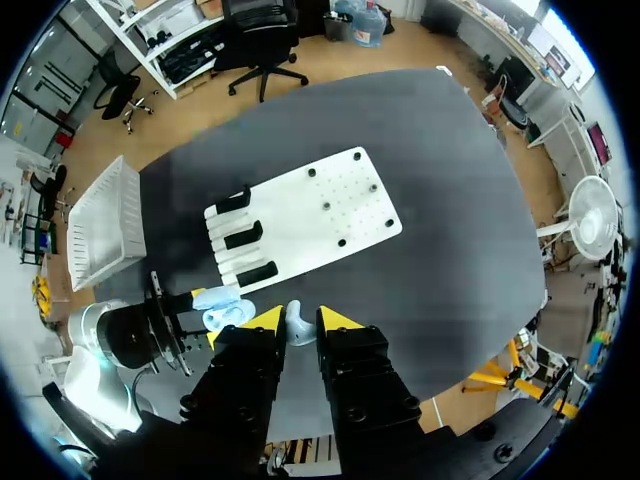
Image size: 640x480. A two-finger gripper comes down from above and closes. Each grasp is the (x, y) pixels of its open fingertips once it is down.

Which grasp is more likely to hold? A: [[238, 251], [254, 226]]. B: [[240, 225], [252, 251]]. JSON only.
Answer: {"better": "B", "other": "finger_hits_object"}

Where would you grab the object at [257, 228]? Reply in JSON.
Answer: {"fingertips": [[243, 225], [252, 250]]}

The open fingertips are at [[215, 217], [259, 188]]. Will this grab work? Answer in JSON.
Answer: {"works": true}

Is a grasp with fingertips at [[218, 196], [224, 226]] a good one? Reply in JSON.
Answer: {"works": true}

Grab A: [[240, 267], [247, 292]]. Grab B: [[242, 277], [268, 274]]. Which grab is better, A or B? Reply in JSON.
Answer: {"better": "A", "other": "finger_hits_object"}

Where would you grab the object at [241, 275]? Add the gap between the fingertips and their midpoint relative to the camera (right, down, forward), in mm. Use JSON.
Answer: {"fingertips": [[256, 261], [265, 286]], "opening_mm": 41, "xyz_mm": [-71, 62, 309]}

